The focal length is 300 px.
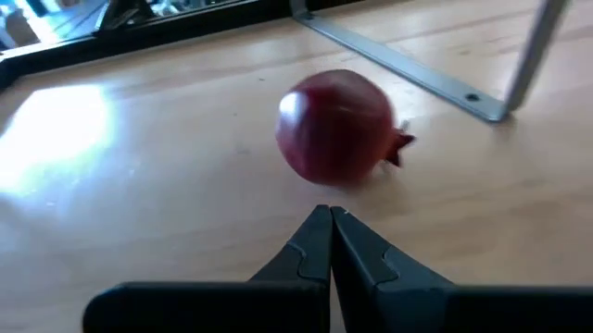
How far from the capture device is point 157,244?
0.415 feet

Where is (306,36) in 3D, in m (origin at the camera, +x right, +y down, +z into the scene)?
(0.006, -0.109, 0.245)

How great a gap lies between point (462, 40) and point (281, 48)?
0.430 feet

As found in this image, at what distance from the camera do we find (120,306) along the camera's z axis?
0.035 metres

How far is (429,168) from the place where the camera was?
13.2cm

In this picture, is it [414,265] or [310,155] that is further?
[310,155]

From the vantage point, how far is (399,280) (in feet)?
0.185

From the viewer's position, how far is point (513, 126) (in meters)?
0.141

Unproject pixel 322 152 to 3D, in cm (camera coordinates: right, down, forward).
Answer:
(0.9, -0.6, 10.8)

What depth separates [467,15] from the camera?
0.229 meters

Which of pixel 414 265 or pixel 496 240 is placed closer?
pixel 414 265

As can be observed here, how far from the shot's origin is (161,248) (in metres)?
0.125

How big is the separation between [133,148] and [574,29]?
28.7 cm

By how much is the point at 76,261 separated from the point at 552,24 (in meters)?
0.212

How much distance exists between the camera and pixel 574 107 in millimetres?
143

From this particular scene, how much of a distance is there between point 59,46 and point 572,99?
1.325ft

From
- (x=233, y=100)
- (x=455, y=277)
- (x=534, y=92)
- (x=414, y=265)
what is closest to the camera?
(x=414, y=265)

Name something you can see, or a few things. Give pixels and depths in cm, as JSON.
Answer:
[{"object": "maroon pomegranate", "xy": [338, 127], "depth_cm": 10.5}]
